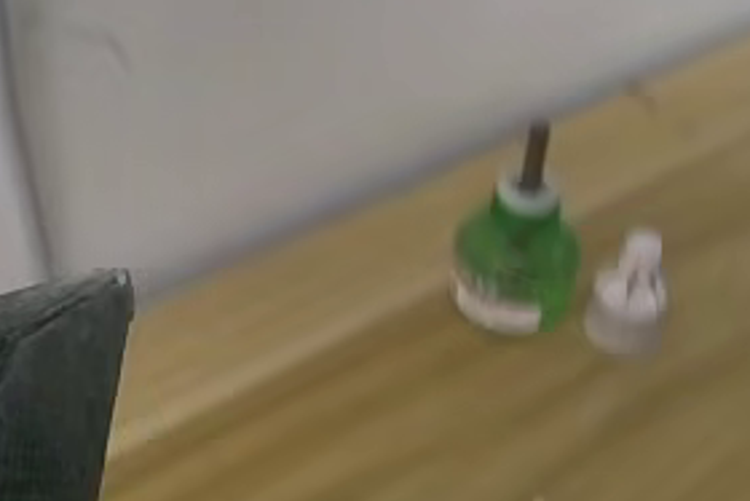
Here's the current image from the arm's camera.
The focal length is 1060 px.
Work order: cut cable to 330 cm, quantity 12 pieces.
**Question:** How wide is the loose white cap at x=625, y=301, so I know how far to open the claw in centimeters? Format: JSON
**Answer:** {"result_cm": 2.5}

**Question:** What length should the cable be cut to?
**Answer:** 330 cm

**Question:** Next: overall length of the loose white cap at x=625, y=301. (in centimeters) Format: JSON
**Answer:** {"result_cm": 4.1}

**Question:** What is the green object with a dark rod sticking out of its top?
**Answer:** It's a small green bottle with a dark stick in its neck, like a liquid refill.

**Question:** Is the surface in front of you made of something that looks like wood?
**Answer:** Yes, the surface has a wood-like look.

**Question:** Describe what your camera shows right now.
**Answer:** A small green bottle with a dark rod in its neck stands on a wood-look surface, with a white plastic cap beside it. A pale, plain surface runs along behind them, and a dark grey piece, probably part of your gripper, shows at the left edge. The picture is rather blurry.

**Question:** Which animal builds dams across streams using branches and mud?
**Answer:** The beaver

